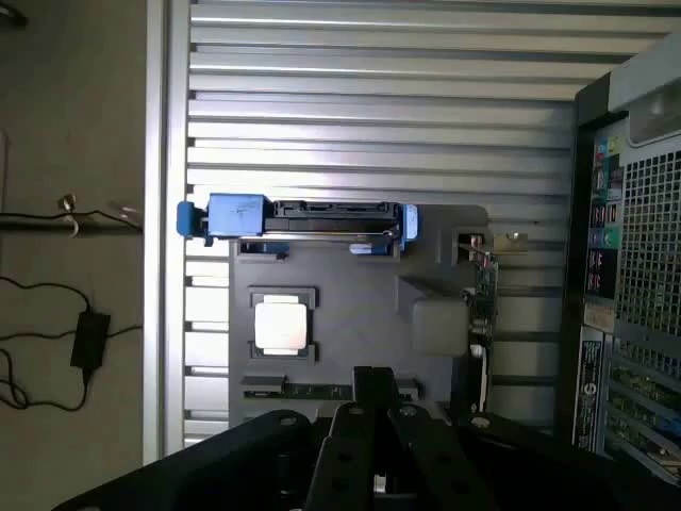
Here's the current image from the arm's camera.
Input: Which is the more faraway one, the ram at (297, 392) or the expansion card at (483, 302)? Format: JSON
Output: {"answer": "ram"}
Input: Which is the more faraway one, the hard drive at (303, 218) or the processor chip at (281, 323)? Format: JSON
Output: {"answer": "processor chip"}
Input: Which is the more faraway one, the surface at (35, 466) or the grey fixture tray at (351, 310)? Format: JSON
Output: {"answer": "surface at (35, 466)"}
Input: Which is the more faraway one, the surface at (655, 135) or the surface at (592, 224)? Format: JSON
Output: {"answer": "surface at (592, 224)"}
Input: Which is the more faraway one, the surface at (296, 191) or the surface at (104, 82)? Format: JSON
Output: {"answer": "surface at (104, 82)"}
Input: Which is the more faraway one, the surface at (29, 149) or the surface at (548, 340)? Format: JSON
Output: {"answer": "surface at (29, 149)"}
